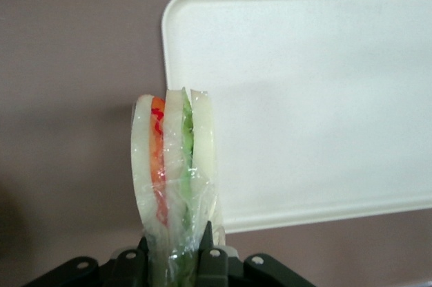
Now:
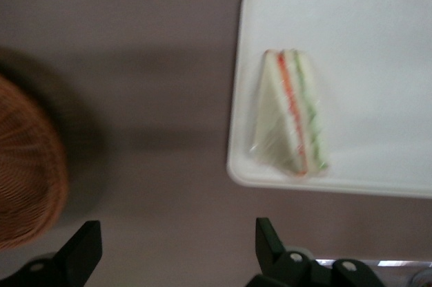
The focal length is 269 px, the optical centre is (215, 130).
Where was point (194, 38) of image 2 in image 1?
[113, 72]
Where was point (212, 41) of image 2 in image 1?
[135, 74]
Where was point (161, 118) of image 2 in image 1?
[89, 174]
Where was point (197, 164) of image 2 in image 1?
hidden
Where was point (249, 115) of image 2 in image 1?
hidden
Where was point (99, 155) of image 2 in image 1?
[14, 235]
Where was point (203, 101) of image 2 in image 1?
hidden
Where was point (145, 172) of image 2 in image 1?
[80, 244]
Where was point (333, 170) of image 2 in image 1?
[303, 199]
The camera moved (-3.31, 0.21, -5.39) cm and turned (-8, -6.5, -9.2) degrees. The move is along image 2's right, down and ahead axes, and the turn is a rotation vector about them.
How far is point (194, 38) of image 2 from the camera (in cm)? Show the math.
In image 1: (113, 72)
Lens distortion: small
With the camera's turn undone = (113, 72) rotated by (8, 6.5, 9.2) degrees = (156, 20)
Disparity in x = 156 - 194 = -38 px
Pixels from centre = 156 - 215 = -59 px
Depth = (focal length * move right - pixels from centre * move ahead) / disparity = (269 * (-3.31) - (-59) * (-5.39)) / (-38) = (-890.39 - 318.01) / (-38) = -1208.4 / (-38) = 31.8 cm
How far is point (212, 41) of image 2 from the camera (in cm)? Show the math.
In image 1: (135, 74)
Lens distortion: small
With the camera's turn undone = (135, 74) rotated by (8, 6.5, 9.2) degrees = (178, 25)
Disparity in x = 178 - 212 = -34 px
Pixels from centre = 178 - 215 = -37 px
Depth = (focal length * move right - pixels from centre * move ahead) / disparity = (269 * (-3.31) - (-37) * (-5.39)) / (-34) = (-890.39 - 199.43) / (-34) = -1089.82 / (-34) = 32.1 cm
